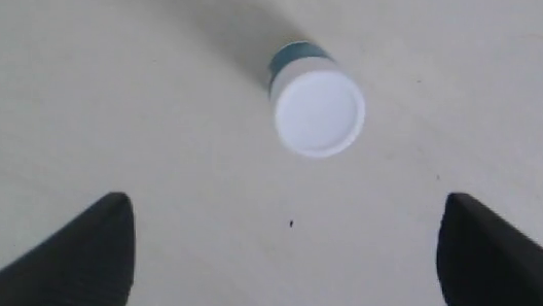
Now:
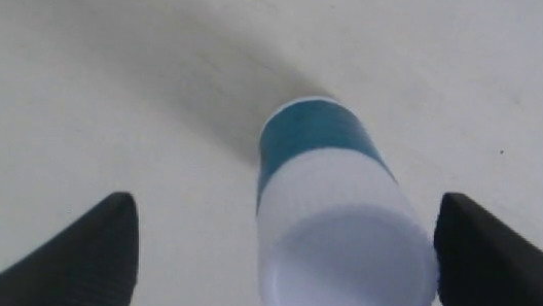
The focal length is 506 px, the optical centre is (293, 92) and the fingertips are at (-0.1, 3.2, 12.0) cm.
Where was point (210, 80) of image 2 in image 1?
[239, 30]
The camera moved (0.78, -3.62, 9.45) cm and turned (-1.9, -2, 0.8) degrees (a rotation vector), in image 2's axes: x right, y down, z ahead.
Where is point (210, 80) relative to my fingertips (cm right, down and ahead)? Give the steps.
Same point in image 1: (239, 30)
Lens distortion: small
Without the rotation = (239, 30) rotated by (1.9, 2, -0.8) degrees = (256, 14)
Parallax in y = 14 - 80 = -66 px
Pixels from centre = 14 - 92 = -78 px
Depth = (focal length * move down - pixels from centre * move ahead) / parallax = (506 * (-3.62) - (-78) * 9.45) / (-66) = (-1831.72 - (-737.1)) / (-66) = -1094.62 / (-66) = 16.6 cm
Right of the camera = (x - centre x) * depth / focal length = (210 - 293) * 16.6 / 506 = -2.7 cm
Down from the camera = (y - centre y) * depth / focal length = (80 - 92) * 16.6 / 506 = -0.4 cm
Offset = (right, down, depth) - fingertips = (-2.7, -0.4, 16.6) - (-0.1, 3.2, 12.0) = (-2.6, -3.6, 4.6) cm
Between the fingers? no
